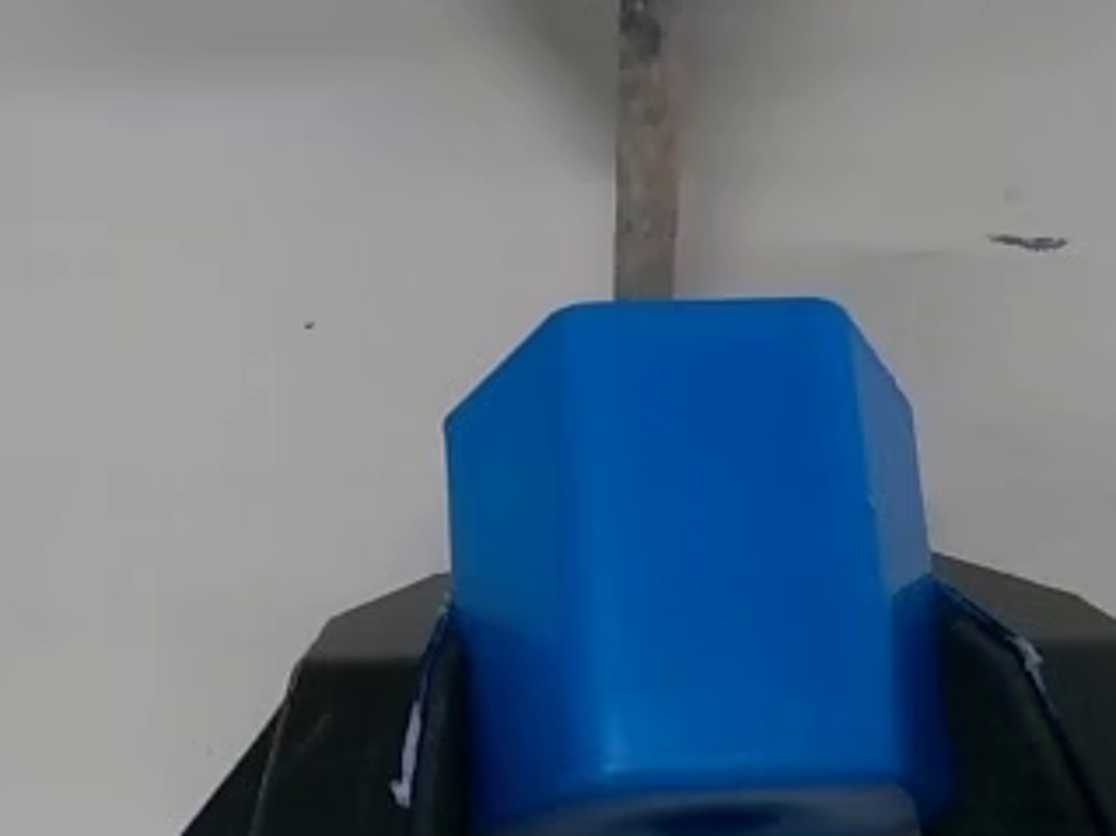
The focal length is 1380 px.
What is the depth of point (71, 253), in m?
0.12
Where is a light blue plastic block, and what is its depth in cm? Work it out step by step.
Location: (683, 484)
Opposite edges: (457, 594), (929, 568)
Size in pixels = √((929 - 457)² + (594 - 568)²) = 473 px
True size ≈ 2.9 cm
Depth = focal length × true size / size in pixels = 1380 × 2.9 / 473 = 8.5 cm
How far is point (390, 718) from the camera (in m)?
0.07
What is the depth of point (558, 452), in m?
0.08
